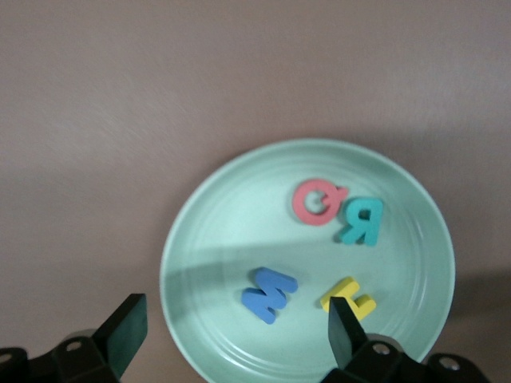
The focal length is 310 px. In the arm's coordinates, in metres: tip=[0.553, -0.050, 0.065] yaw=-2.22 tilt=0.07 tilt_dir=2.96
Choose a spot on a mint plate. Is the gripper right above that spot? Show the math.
Mint plate: at (231, 231)
Spot straight below the gripper: (241, 266)
Offset right in the image ~ -0.006 m
Offset up in the image ~ 0.027 m
Image right, in the arm's axes = (cos(yaw), sin(yaw)) = (cos(-2.22), sin(-2.22)) = (-0.605, -0.797)
Image up, in the arm's axes = (-sin(yaw), cos(yaw)) = (0.797, -0.605)
Move = offset right * image right + offset up * image up = -0.006 * (-0.605, -0.797) + 0.027 * (0.797, -0.605) = (0.025, -0.012) m
Goal = tip + move = (0.553, -0.050) + (0.025, -0.012) = (0.578, -0.062) m
Length of the move = sqrt(0.025**2 + (-0.012)**2) = 0.028 m
Lined up (within 0.02 m)? 0.028 >= 0.02, so no
